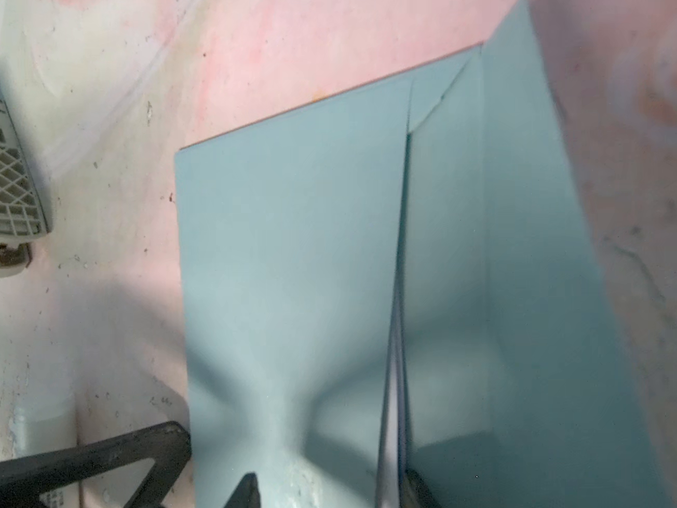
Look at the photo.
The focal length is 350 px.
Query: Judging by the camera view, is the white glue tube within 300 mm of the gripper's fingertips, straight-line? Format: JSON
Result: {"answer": true}
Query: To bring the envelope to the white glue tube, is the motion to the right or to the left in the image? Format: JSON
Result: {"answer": "left"}
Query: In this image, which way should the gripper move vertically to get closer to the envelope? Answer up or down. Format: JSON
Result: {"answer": "up"}
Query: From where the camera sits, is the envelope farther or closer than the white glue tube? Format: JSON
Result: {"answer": "closer"}
